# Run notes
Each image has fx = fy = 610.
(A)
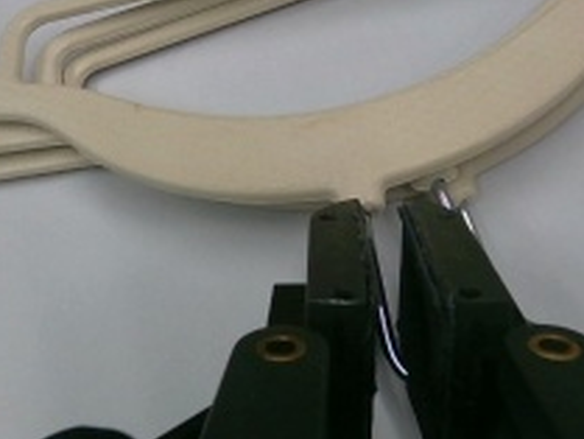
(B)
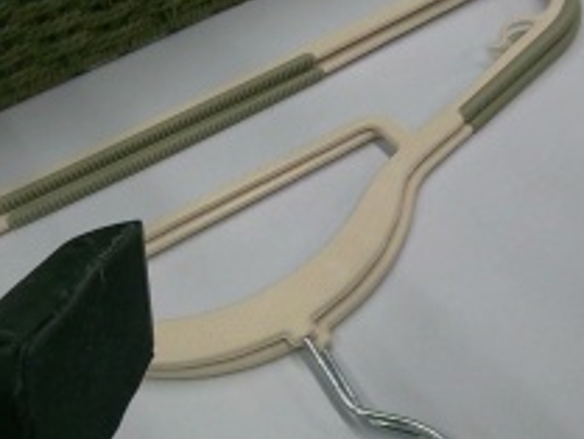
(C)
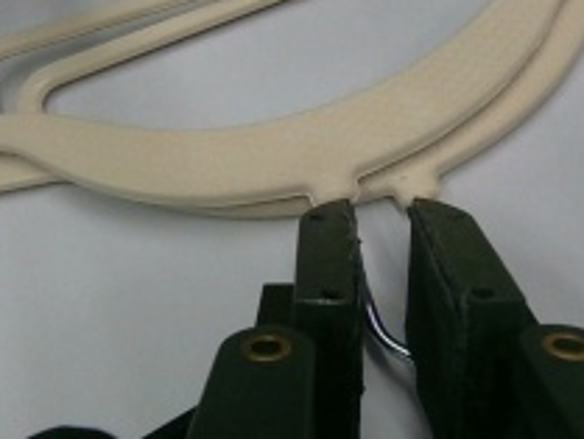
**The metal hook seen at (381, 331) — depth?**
9.2 centimetres

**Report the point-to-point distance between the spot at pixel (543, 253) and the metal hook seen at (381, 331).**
4.0 centimetres

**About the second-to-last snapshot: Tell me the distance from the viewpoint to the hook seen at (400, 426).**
16.9 centimetres

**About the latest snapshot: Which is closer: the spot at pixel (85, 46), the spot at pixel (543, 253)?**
the spot at pixel (543, 253)

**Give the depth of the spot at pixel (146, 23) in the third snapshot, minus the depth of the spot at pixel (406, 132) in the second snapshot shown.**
-8.2 centimetres

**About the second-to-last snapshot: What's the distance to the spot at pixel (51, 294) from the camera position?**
7.7 centimetres

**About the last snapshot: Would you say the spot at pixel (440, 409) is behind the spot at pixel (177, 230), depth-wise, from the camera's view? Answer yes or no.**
no

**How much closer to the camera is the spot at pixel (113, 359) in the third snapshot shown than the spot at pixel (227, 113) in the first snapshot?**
2.6 centimetres

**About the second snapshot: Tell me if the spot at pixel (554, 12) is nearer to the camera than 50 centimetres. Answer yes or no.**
yes

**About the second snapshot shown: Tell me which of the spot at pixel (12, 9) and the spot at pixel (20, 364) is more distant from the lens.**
the spot at pixel (12, 9)

